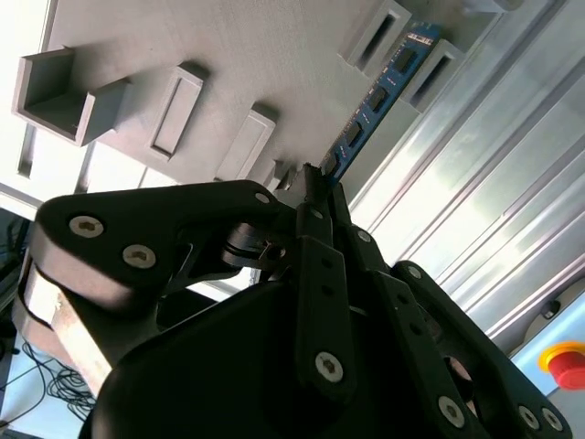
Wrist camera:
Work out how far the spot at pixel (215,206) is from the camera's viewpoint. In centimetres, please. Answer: It's about 10.2 centimetres away.
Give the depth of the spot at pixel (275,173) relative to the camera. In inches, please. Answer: Approximately 9.1 inches.
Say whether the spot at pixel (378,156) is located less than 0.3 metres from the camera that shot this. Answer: yep
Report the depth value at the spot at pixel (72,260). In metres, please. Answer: 0.069 metres.
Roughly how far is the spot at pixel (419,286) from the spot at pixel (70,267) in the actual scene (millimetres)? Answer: Approximately 97 millimetres.
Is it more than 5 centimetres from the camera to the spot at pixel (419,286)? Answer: yep
